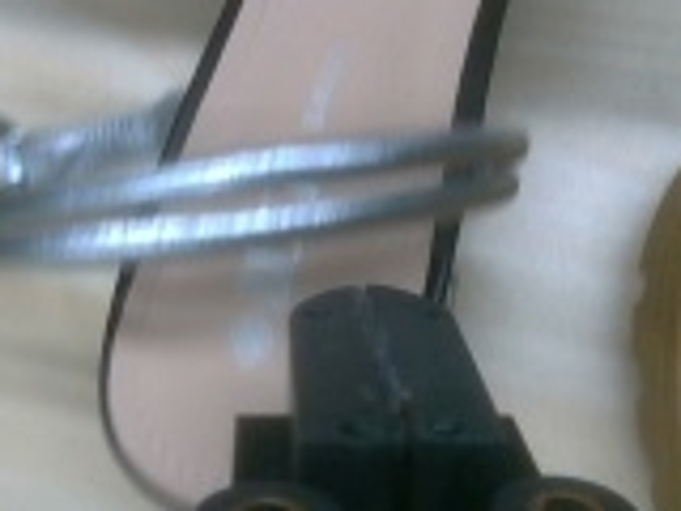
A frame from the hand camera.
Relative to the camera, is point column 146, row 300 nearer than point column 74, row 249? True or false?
False.

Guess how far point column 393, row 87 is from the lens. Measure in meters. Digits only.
0.170

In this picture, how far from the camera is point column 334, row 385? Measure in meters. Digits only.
0.086

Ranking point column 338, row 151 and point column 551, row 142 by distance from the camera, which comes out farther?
point column 551, row 142

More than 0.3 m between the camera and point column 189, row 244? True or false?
False.

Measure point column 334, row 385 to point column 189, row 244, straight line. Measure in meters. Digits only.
0.072

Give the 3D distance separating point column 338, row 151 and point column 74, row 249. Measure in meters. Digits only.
0.048

